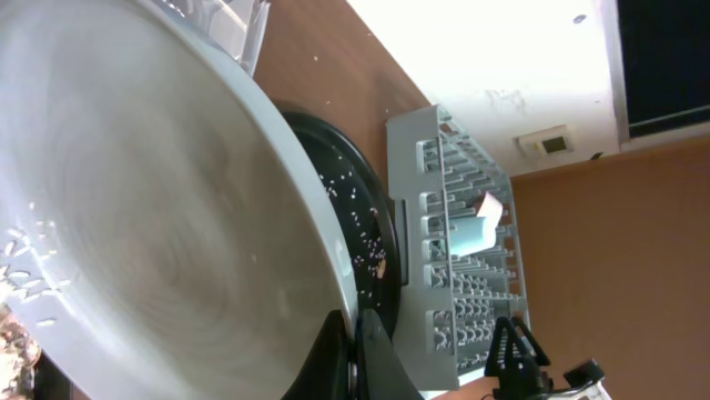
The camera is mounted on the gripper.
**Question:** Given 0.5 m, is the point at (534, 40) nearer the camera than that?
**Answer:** No.

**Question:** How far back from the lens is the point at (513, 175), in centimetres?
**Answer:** It's roughly 120.7 cm from the lens.

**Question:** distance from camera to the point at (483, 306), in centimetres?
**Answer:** It's about 76.8 cm away.

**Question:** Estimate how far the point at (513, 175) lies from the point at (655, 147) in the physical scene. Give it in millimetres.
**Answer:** The distance is about 380 mm.

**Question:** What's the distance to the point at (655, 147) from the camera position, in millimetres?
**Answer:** I'd say 1000 mm.

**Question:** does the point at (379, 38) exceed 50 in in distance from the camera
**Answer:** No.

